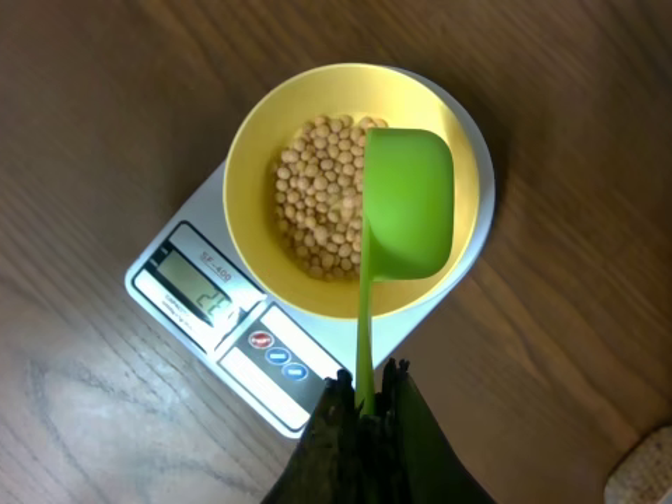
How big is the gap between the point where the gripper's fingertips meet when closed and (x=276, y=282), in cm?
13.2

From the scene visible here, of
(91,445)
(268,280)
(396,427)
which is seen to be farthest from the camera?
(91,445)

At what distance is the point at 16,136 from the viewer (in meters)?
0.297

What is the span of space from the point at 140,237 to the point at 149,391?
0.102 m

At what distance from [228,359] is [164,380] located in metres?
0.053

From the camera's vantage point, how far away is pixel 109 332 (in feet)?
0.995

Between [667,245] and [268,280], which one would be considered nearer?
[268,280]

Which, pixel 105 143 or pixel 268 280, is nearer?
pixel 268 280

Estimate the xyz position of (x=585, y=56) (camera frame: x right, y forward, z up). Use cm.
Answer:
(16.1, 28.3, 12.6)

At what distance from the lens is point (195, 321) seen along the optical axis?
28.4 cm

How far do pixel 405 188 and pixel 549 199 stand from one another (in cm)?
21.5

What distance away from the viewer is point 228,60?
290mm

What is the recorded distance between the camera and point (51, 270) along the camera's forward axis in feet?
0.990

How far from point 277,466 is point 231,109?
0.236 m

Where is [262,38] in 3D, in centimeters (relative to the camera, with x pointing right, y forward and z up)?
(-4.6, 28.8, 13.5)

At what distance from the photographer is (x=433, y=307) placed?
273 mm

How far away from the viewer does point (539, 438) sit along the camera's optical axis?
300 millimetres

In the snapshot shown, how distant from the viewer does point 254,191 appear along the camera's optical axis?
23.3 centimetres

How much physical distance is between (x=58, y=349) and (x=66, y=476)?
87mm

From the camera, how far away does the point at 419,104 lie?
21.7 centimetres

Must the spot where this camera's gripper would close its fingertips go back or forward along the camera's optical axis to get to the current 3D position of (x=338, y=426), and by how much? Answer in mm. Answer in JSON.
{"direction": "back", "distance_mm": 18}

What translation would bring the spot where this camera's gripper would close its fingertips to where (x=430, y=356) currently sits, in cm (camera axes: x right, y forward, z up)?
(5.9, 20.3, -3.4)

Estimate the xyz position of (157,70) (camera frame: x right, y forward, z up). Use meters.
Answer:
(-0.113, 0.292, 0.115)

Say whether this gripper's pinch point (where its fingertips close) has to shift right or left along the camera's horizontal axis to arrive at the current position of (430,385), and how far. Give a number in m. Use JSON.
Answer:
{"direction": "right", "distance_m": 0.059}

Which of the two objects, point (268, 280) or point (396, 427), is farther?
point (268, 280)

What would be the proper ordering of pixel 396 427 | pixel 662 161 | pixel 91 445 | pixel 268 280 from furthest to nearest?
pixel 91 445, pixel 662 161, pixel 268 280, pixel 396 427

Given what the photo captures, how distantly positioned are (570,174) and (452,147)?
121mm
